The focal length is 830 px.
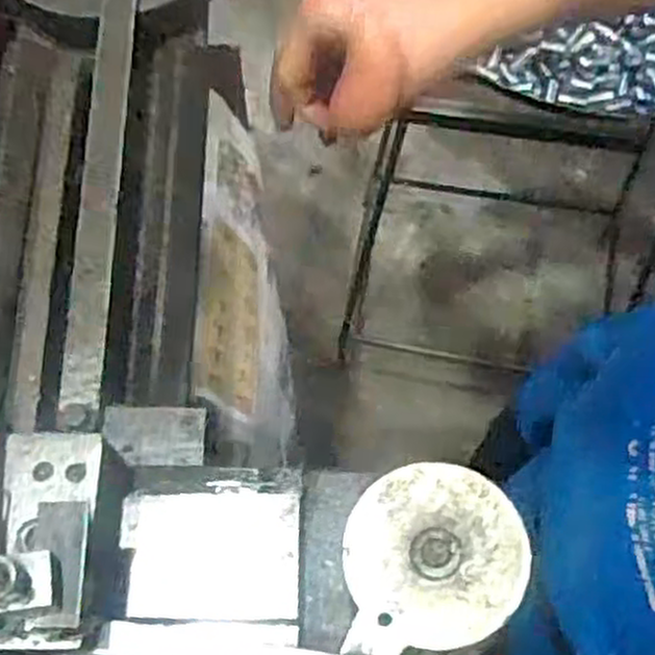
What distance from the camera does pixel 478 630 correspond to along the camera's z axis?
42.5 centimetres

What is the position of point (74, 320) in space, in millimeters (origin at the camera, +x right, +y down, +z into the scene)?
(-159, -3, 528)

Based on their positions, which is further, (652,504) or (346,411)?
(346,411)

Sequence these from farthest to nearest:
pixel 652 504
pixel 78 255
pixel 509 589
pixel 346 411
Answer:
1. pixel 346 411
2. pixel 78 255
3. pixel 509 589
4. pixel 652 504

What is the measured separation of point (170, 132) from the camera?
0.656 m

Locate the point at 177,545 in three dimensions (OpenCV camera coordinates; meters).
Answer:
(-0.085, 0.123, 0.454)

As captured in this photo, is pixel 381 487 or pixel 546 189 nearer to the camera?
pixel 381 487

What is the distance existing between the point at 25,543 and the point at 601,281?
135.5 cm

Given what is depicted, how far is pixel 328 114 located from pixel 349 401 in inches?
39.78

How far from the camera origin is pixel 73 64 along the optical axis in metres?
0.662

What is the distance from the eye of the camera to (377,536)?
44.7 centimetres

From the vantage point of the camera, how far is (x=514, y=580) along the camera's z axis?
1.426 feet

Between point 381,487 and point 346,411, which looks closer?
point 381,487

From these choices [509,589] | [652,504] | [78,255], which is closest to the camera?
[652,504]

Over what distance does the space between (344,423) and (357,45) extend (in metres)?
1.023

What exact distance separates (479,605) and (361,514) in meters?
0.080

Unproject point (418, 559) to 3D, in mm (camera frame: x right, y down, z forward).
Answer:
(50, 128, 443)

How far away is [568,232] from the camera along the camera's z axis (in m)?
1.576

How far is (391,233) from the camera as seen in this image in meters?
1.607

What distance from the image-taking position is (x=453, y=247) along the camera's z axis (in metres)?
1.607

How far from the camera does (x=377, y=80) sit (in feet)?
1.498

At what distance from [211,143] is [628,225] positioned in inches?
40.23

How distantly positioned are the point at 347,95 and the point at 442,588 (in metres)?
0.271
